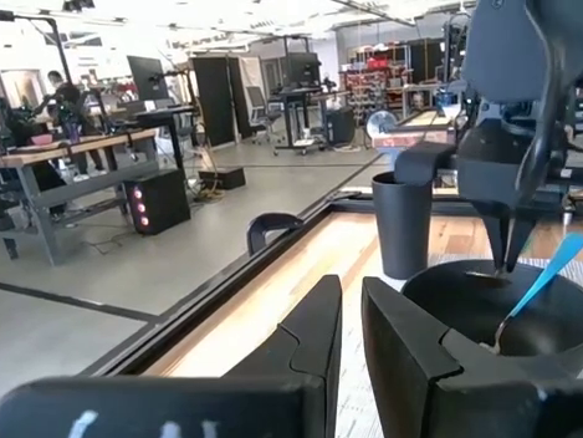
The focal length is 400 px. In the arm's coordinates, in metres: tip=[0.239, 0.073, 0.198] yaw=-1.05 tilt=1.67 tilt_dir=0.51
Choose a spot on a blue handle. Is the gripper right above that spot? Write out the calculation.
Blue handle: at (537, 285)
Where the gripper would land: below the image
Offset right in the image ≈ 0.170 m
Offset up in the image ≈ 0.223 m
Image right, in the arm's axes = (cos(yaw), sin(yaw)) = (cos(-1.05), sin(-1.05)) = (0.498, -0.867)
Image up, in the arm's axes = (-sin(yaw), cos(yaw)) = (0.867, 0.498)
Move = offset right × image right + offset up × image up = 0.170 × (0.498, -0.867) + 0.223 × (0.867, 0.498) = (0.278, -0.036) m
Target = tip + move = (0.239, 0.073) + (0.278, -0.036) = (0.517, 0.037) m
Length of the move = √(0.278² + (-0.036)²) = 0.280 m
Lined up (within 0.02 m)? 0.280 ≥ 0.02, so no
